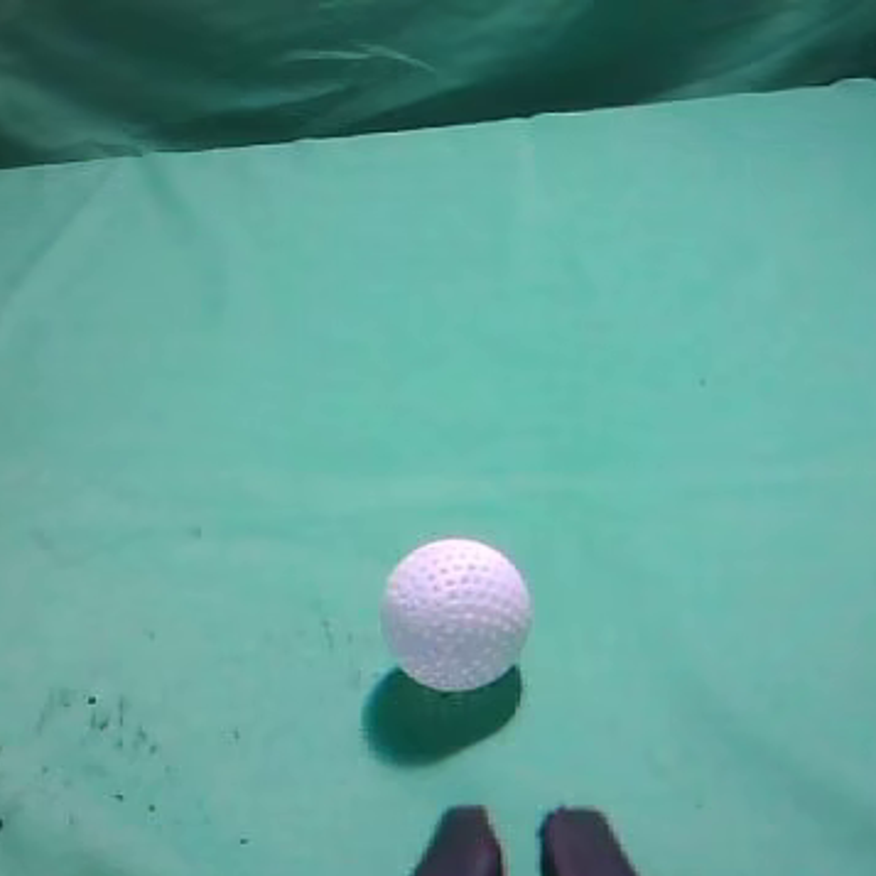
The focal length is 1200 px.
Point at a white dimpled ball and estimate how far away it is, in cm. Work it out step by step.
Location: (457, 602)
Opposite edges: (456, 541), (456, 690)
Span in the image = 690 - 541 = 149 px
True span ≈ 3.9 cm
Depth = focal length × true span / span in the image = 1200 × 3.9 / 149 = 31.4 cm
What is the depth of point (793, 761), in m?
0.291
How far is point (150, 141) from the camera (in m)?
0.723
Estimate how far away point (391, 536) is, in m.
0.384
